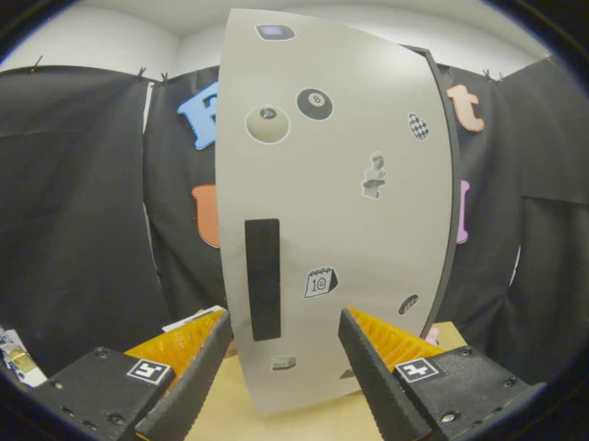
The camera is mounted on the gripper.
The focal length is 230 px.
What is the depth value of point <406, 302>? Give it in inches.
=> 13
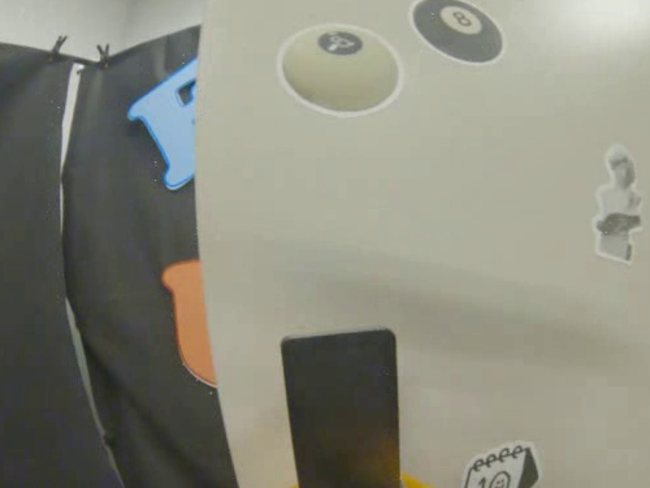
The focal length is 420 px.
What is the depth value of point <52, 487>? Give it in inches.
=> 25
